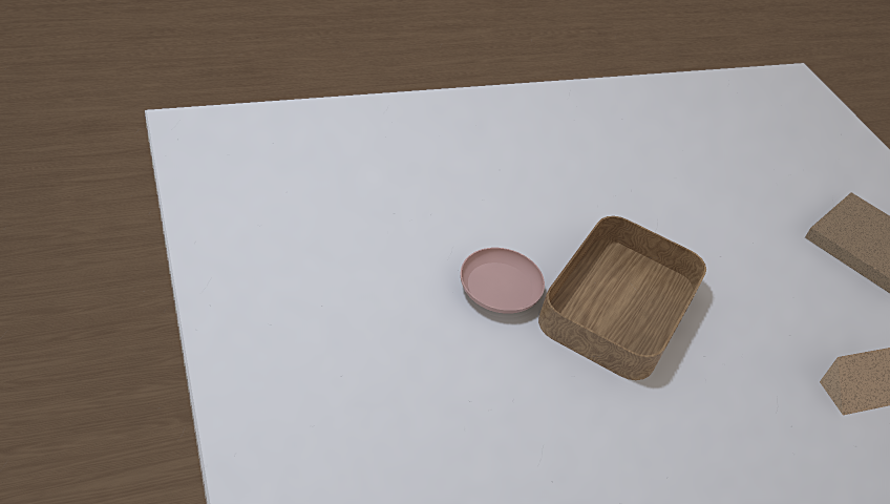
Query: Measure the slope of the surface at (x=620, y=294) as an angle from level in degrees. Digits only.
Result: 0
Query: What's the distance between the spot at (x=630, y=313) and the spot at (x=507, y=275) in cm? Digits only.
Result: 12.8
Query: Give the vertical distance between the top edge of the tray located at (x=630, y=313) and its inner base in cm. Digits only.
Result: 3.3
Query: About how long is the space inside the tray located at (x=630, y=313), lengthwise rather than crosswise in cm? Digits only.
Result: 16.4
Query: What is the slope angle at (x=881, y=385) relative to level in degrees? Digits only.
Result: 45
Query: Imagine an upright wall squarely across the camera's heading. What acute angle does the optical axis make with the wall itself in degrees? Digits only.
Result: 45
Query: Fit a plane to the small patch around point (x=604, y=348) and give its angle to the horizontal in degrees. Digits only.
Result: 90
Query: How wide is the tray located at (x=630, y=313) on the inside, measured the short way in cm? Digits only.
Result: 11.6
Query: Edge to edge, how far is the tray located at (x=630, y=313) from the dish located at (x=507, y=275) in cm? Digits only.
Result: 0.6
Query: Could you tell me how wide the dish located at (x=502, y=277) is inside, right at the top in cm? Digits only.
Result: 8.2
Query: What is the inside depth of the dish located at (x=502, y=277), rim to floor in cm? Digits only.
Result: 1.3
